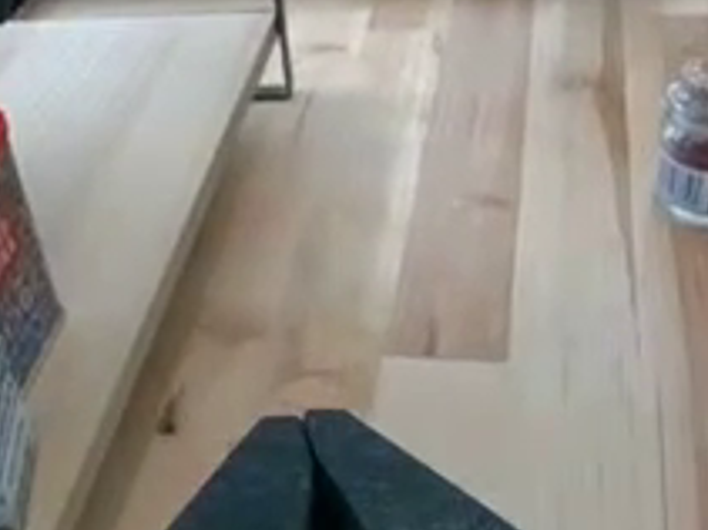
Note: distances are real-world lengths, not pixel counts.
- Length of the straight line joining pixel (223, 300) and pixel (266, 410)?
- 6.6 cm
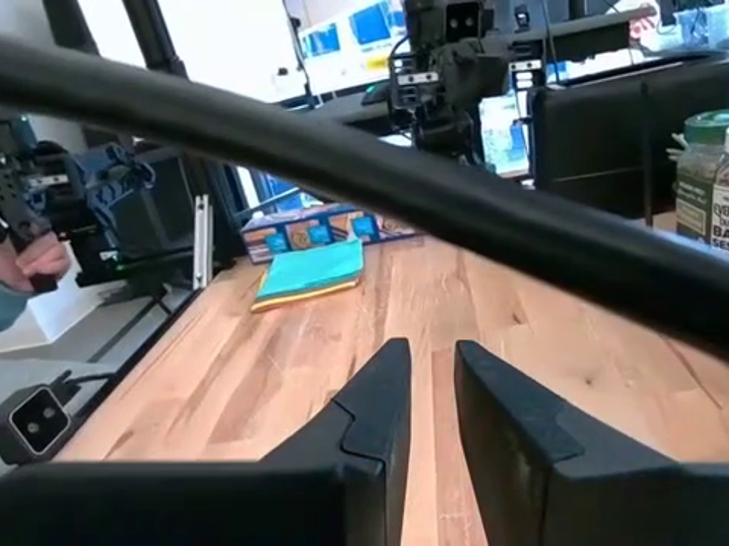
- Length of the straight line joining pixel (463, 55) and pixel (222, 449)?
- 43.5 cm
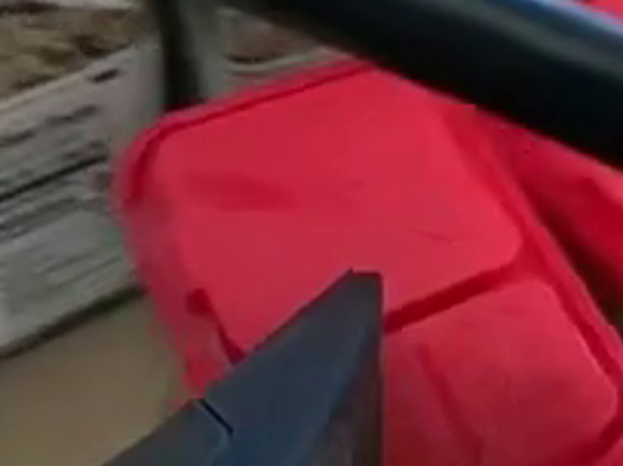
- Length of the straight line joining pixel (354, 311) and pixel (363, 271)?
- 1.2 cm
